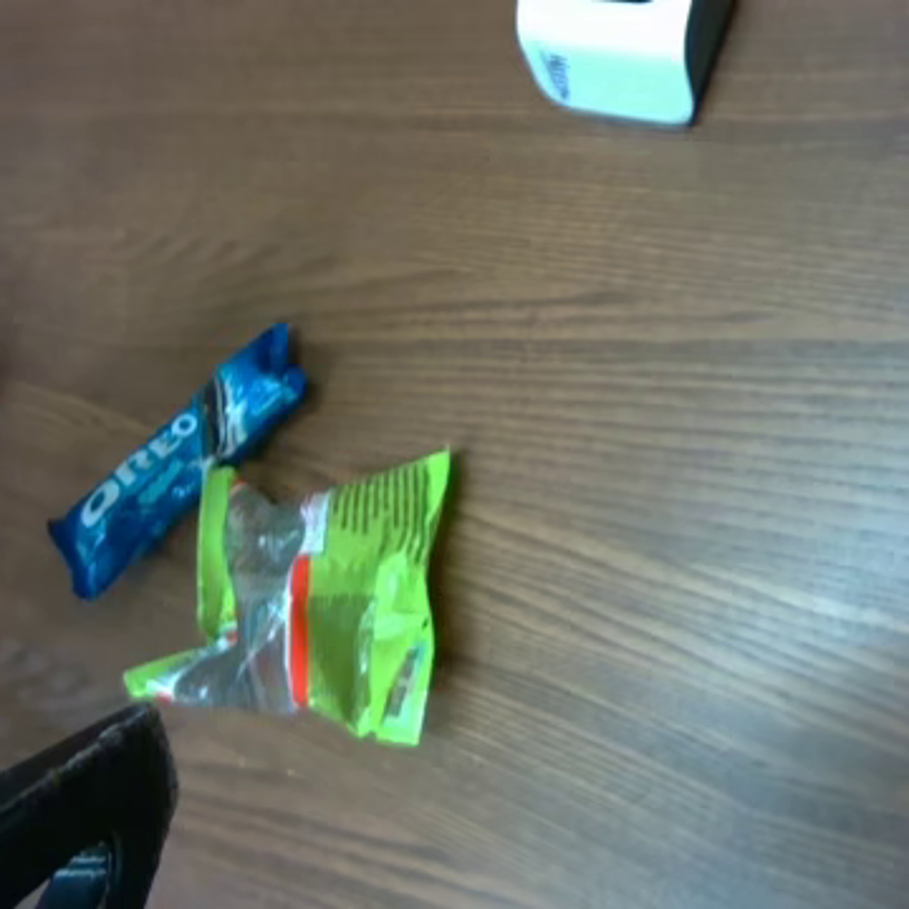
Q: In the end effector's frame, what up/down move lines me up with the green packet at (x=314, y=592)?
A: 14.2cm down
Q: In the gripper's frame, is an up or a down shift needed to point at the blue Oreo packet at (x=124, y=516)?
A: Down
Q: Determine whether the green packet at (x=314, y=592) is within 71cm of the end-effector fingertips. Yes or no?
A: Yes
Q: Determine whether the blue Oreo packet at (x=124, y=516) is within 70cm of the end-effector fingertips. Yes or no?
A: Yes
